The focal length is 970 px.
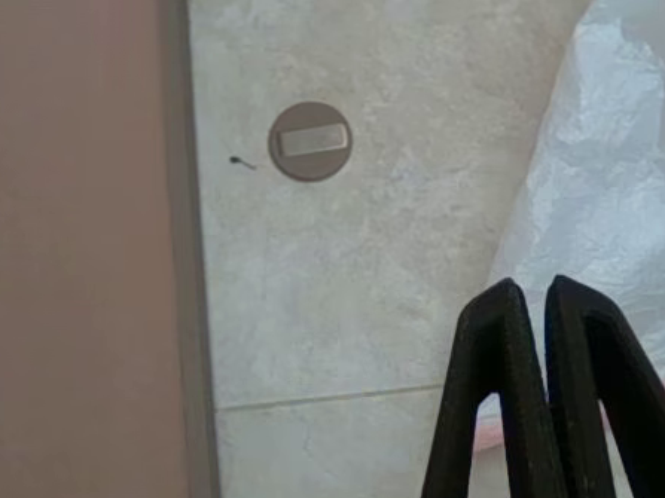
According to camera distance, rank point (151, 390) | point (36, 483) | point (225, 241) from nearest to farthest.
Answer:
point (36, 483) → point (151, 390) → point (225, 241)

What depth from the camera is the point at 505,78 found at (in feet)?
2.352

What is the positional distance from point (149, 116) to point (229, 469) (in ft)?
0.758

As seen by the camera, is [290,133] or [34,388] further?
[290,133]

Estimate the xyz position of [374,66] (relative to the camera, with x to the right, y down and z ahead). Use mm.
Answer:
(31, -132, 730)

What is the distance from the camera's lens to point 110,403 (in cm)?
49.9

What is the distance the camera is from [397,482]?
633 mm

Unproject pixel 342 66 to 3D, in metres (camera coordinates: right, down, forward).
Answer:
(0.009, -0.132, 0.733)

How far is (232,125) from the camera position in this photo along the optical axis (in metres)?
0.725

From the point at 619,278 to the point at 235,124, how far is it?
0.298 meters

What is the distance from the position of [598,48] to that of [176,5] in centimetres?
30.0

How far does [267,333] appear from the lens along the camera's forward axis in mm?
673

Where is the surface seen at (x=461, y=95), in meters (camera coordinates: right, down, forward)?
(0.094, -0.110, 0.716)

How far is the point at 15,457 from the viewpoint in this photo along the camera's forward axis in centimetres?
40.2

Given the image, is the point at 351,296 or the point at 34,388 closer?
the point at 34,388

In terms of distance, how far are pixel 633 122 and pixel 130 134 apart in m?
0.300

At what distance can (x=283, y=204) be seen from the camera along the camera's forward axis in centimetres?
70.2

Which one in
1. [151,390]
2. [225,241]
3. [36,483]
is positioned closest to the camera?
[36,483]

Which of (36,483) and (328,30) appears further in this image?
(328,30)

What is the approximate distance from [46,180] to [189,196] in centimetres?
21.2

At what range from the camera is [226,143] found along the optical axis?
28.37 inches

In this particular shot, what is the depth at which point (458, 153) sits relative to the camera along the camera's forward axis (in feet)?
2.302

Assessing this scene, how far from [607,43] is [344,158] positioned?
205mm
